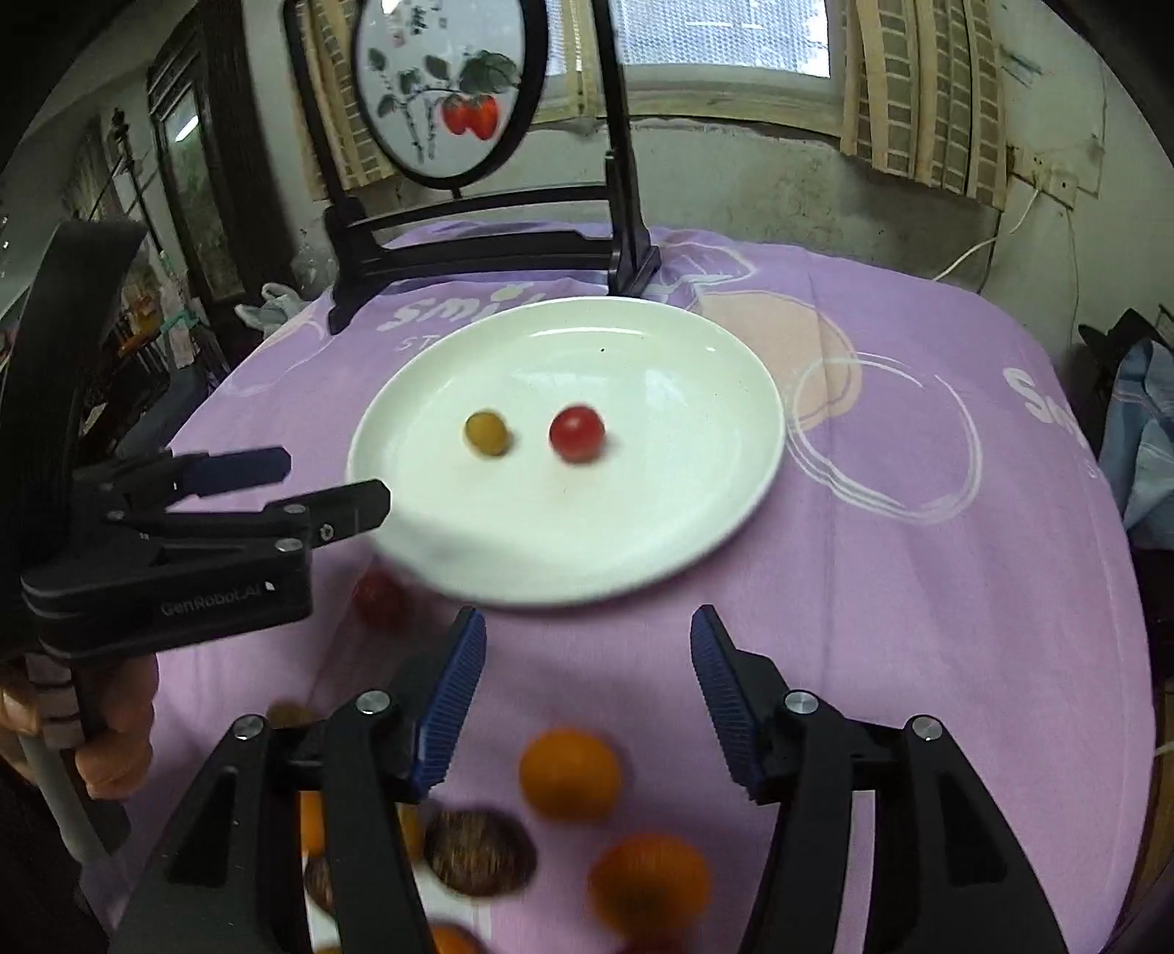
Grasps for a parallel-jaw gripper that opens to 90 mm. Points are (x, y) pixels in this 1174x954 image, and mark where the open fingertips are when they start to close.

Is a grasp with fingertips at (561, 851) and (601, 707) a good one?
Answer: Yes

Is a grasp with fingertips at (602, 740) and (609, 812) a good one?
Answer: No

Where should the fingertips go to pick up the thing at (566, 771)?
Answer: [[568, 845], [583, 709]]

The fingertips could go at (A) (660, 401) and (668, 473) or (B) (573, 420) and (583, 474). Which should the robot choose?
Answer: B

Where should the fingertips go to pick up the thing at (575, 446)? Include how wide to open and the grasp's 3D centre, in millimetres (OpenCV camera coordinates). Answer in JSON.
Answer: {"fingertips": [[519, 451], [643, 439]], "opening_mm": 71, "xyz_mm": [-5, -32, 253]}

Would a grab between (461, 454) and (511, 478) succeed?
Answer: No

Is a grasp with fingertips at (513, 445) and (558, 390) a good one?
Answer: No

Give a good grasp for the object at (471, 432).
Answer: [[462, 470], [513, 412]]

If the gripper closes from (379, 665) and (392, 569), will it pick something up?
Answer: No

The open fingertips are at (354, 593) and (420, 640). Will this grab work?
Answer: Yes

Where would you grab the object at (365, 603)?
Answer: [[354, 578], [421, 655]]

